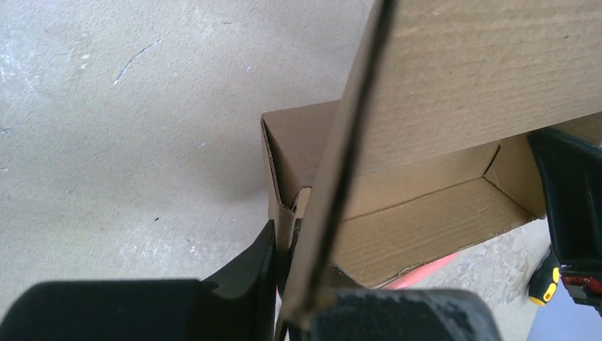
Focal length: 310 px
does the point at column 550, row 89 exceed 0.2 m in distance from the camera
(A) Yes (B) No
B

Estimate the distance between the camera and the point at column 392, row 271.
(A) 0.173 m (B) 0.052 m (C) 0.095 m (D) 0.315 m
A

So how far is the point at column 216, row 187 from the point at column 56, row 48?
(A) 0.166 m (B) 0.110 m (C) 0.252 m (D) 0.382 m
B

Estimate the distance between the camera and the point at column 156, row 201.
(A) 0.185 m (B) 0.367 m
A

From this vantage point, how far off is the point at column 216, row 187?
(A) 0.101 m (B) 0.202 m
B

What distance separates the point at column 550, row 89 from the point at column 392, row 271?
(A) 0.058 m (B) 0.029 m (C) 0.116 m
C

The point at column 56, row 48 — depth?
(A) 0.097 m (B) 0.151 m
B

